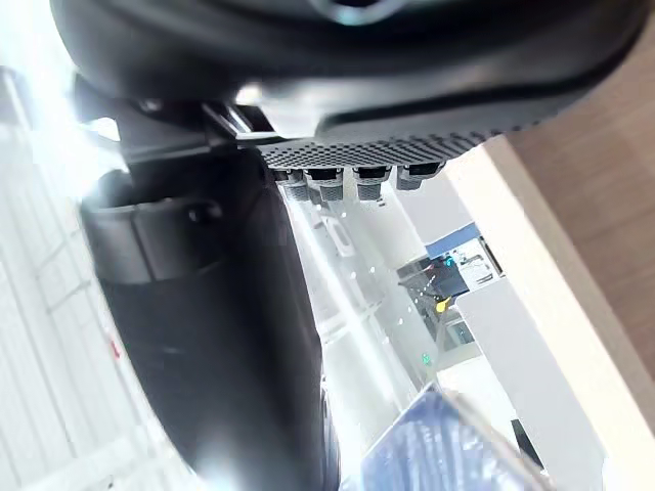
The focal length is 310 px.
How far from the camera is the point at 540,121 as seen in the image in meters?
0.05

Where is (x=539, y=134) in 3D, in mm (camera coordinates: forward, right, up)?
(108, 72, 40)

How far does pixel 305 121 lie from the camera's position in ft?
0.21

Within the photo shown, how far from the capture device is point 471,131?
62 mm

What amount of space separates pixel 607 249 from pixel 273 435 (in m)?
0.12

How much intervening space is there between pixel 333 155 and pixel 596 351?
4.70 inches

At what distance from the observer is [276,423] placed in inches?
2.17

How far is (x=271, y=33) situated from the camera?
0.04 meters

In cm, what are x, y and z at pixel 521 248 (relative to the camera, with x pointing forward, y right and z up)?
(12.2, 7.4, 0.0)

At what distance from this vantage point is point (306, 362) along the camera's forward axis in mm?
63

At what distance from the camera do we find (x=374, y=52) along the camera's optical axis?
0.05 meters

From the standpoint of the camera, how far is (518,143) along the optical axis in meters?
0.11

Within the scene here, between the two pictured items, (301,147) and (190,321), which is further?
(301,147)

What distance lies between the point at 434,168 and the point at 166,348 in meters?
0.10

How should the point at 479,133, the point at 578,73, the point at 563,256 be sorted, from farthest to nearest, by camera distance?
the point at 563,256
the point at 479,133
the point at 578,73

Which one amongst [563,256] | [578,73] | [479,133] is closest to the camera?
[578,73]

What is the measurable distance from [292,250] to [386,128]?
1.34 inches

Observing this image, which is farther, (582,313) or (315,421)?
(582,313)

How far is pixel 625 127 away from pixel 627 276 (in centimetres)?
5.1

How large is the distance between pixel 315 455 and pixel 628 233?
0.12 meters

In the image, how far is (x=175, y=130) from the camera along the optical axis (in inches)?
1.85

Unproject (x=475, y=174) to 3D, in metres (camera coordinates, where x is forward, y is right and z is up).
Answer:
(0.122, 0.056, 0.030)
